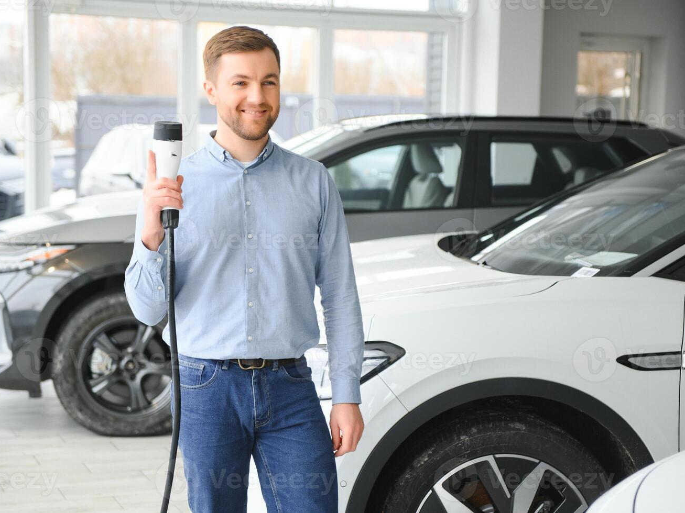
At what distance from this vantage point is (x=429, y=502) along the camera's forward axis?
2509mm

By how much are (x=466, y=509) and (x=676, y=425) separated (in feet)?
2.24

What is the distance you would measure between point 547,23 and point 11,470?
327 inches

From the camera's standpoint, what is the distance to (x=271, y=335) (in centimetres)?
198

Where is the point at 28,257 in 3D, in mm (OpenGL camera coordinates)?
(-1677, -4, -4592)

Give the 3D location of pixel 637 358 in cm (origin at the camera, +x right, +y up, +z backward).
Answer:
(88, -30, -253)

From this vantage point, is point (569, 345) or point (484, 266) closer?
point (569, 345)

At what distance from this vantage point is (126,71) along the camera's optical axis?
8.96 meters

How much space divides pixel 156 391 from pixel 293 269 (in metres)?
2.92

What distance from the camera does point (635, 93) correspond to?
1117 cm

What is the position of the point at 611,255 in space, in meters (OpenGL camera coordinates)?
(0.93, 0.00, -2.96)

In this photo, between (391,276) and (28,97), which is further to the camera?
(28,97)

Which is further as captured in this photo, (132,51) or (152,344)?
(132,51)

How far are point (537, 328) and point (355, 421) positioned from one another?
0.76 m

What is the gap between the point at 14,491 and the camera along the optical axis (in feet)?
13.0

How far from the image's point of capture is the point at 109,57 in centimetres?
891

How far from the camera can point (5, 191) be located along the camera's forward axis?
869 centimetres

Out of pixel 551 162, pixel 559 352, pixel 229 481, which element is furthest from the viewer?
pixel 551 162

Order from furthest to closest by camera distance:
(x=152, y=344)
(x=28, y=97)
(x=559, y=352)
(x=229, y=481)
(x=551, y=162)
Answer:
(x=28, y=97), (x=551, y=162), (x=152, y=344), (x=559, y=352), (x=229, y=481)

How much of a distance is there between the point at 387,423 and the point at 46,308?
2665 millimetres

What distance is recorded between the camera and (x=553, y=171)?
18.3 ft

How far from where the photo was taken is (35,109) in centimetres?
867

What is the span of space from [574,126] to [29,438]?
382 centimetres
